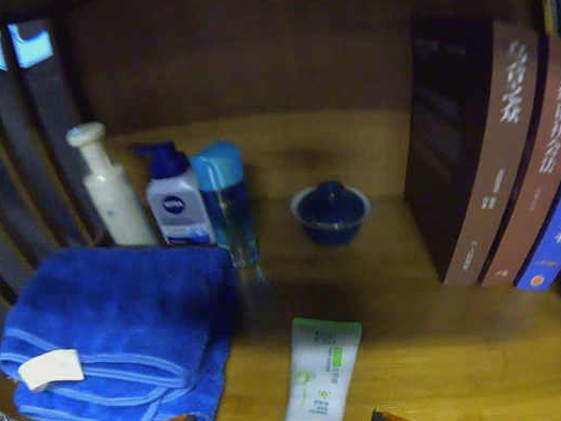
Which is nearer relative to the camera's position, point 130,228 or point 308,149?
point 130,228

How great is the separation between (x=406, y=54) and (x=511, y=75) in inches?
6.48

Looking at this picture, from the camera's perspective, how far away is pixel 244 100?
0.364 metres

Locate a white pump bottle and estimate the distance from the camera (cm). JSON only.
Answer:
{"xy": [108, 185], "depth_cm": 29.9}

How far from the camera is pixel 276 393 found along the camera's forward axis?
0.710 ft

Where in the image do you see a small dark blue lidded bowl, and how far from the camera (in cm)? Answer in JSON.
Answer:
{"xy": [330, 210], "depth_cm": 32.9}

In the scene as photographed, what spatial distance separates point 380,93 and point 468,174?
6.26 inches

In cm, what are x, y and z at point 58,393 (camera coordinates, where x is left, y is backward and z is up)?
(16.1, -17.7, -13.6)

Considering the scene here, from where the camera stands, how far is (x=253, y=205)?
1.426 ft

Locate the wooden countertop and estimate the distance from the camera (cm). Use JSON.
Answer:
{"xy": [480, 355], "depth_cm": 22.0}

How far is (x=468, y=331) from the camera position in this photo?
242mm

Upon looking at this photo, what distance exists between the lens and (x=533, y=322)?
0.771 ft

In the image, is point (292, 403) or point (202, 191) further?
point (202, 191)

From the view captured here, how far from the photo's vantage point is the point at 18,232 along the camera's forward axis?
26.4cm

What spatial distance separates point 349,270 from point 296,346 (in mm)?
106

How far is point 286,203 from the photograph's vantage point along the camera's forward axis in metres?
0.429

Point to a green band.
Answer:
(327, 326)

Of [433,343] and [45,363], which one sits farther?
[433,343]

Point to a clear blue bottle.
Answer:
[226,199]

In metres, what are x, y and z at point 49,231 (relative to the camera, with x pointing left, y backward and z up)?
(0.237, -0.306, -0.012)

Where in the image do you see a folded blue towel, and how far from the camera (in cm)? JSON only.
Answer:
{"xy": [122, 333], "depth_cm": 20.5}

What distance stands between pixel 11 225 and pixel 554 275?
50.8cm

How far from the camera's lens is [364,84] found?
33.9 centimetres
